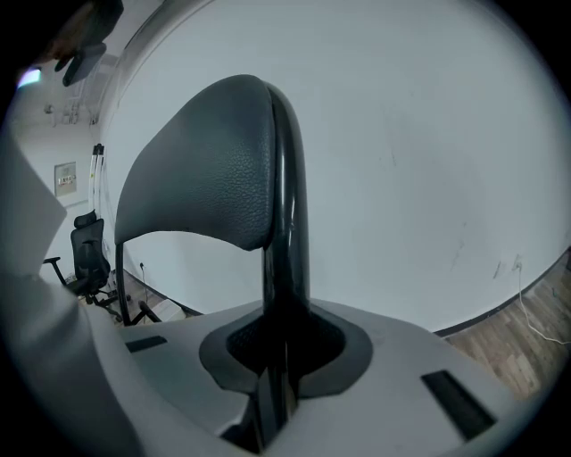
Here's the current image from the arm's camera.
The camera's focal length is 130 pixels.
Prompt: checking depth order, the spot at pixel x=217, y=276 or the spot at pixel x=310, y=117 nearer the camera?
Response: The spot at pixel x=310, y=117

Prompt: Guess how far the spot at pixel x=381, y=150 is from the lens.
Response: Approx. 228 millimetres

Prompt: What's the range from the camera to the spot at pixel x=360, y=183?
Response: Approx. 256 millimetres

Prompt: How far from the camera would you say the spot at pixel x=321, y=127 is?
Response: Approx. 255 millimetres

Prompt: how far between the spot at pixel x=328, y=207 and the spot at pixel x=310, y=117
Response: Approx. 218 millimetres

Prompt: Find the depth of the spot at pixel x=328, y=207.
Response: Approx. 285 millimetres

